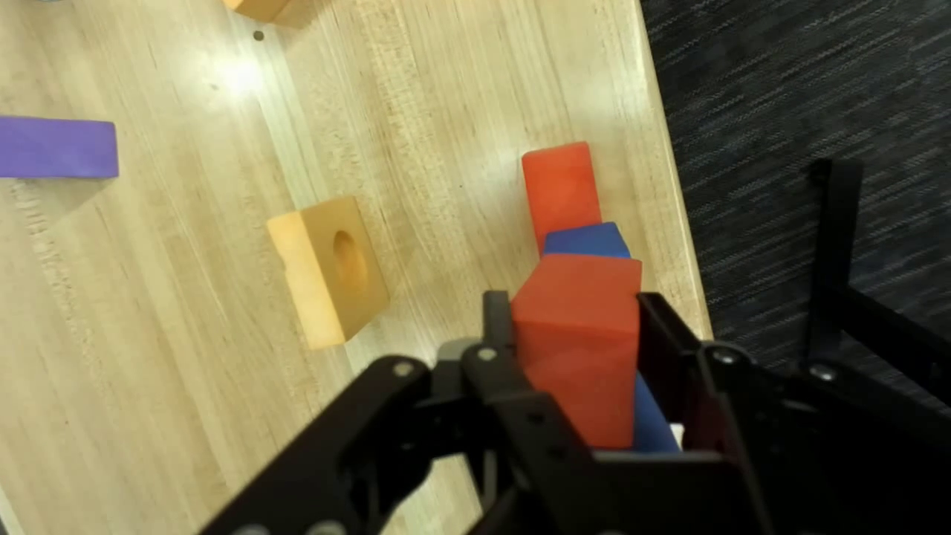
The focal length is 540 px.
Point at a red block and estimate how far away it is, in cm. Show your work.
Location: (559, 173)
Edge pixels: (529, 203), (596, 191)
Apparent size = √((596 − 529)² + (203 − 191)²) = 68 px
Physical size ≈ 3.6 cm
Distance from the camera = focal length × physical size / apparent size = 540 × 3.6 / 68 = 28.6 cm
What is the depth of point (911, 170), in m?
1.17
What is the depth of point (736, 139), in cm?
122.2
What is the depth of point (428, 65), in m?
0.33
